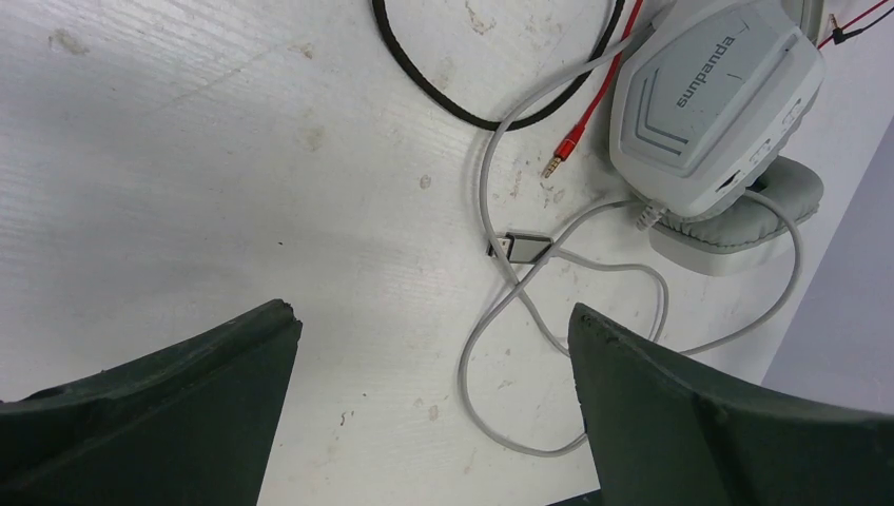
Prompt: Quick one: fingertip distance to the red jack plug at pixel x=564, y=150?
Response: about 15.9 cm

